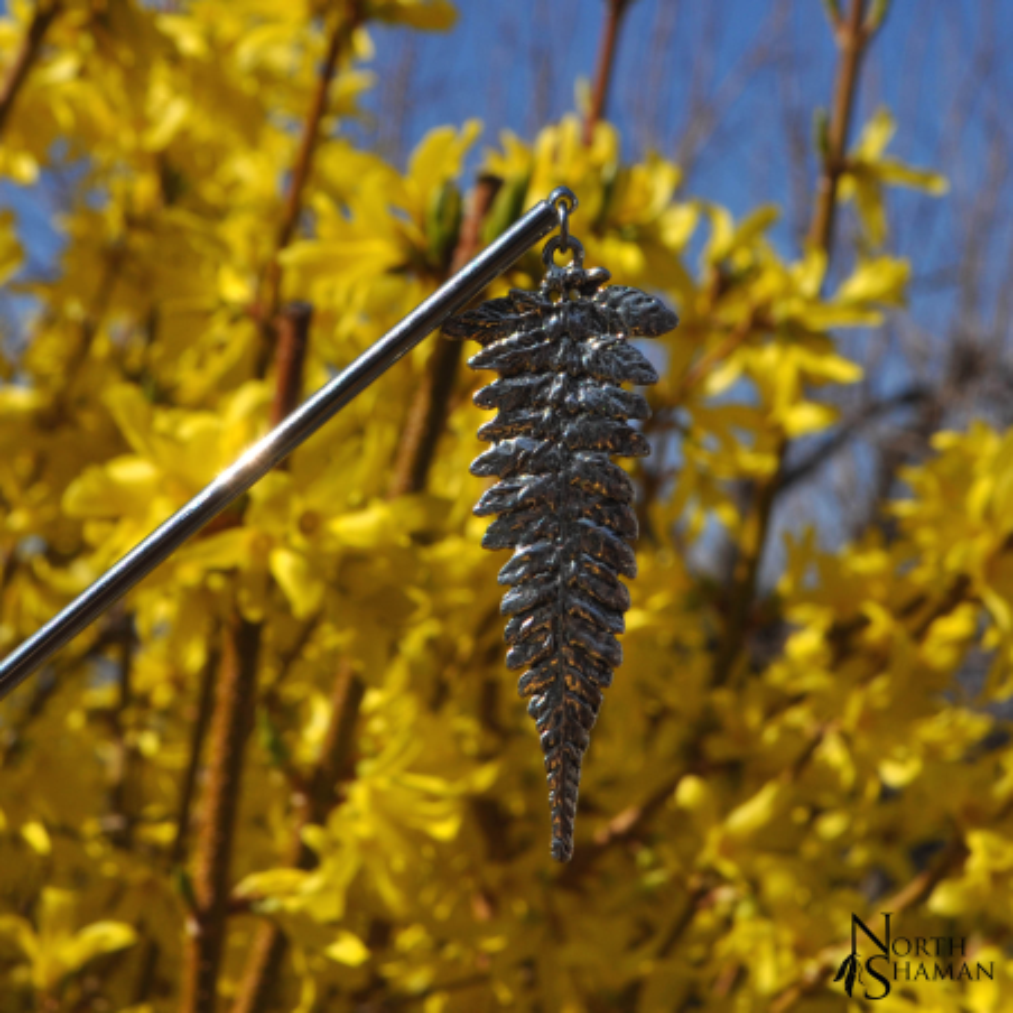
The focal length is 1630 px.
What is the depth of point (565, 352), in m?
0.133
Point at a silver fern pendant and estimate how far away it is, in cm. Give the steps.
Position in the image: (561, 491)
Opposite edges: (561, 859), (565, 231)
Span in pixels = √((565 − 561)² + (859 − 231)²) = 628 px
Actual span ≈ 5.1 cm
Depth = focal length × actual span ÷ span in pixels = 1630 × 5.1 ÷ 628 = 13.2 cm
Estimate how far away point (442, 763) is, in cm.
18.8
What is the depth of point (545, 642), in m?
0.132
